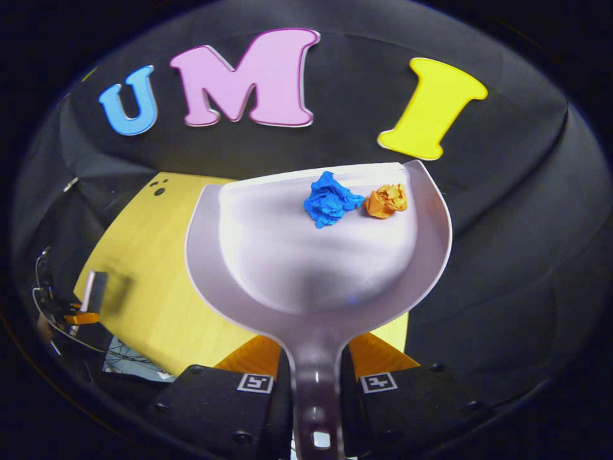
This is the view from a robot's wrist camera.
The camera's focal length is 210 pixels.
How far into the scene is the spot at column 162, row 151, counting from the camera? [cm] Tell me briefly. 54.7 cm from the camera.
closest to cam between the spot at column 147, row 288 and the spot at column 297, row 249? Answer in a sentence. The spot at column 297, row 249 is closer.
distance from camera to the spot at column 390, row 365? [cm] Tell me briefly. Somewhere near 7.5 cm.
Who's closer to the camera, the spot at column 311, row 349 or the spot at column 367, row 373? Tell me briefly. The spot at column 367, row 373, it seems.
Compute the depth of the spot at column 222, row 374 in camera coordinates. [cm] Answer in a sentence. The depth is 6.3 cm.
